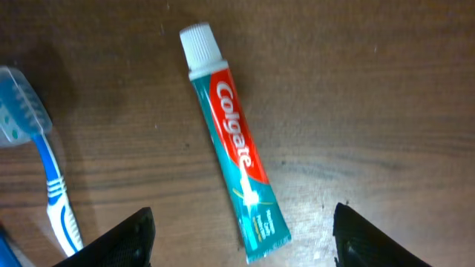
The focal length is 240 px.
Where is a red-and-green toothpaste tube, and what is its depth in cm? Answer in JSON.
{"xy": [264, 230], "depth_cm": 14.8}
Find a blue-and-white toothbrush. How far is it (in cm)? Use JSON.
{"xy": [25, 122], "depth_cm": 12.0}
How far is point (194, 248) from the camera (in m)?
0.161
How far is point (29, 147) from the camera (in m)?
0.137
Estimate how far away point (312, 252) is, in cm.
17.2
